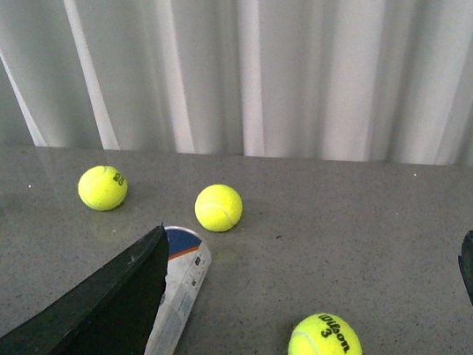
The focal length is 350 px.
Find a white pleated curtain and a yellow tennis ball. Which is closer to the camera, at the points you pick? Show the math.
White pleated curtain: pixel (289, 49), depth ≈ 60.9 cm
Yellow tennis ball: pixel (326, 343), depth ≈ 29.7 cm
Compare the depths: 29.7 < 60.9
Closer to the camera: yellow tennis ball
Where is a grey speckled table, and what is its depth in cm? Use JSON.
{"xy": [394, 235], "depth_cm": 51.7}
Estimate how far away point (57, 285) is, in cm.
43.1
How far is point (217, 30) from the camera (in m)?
0.61
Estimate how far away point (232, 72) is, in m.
0.64
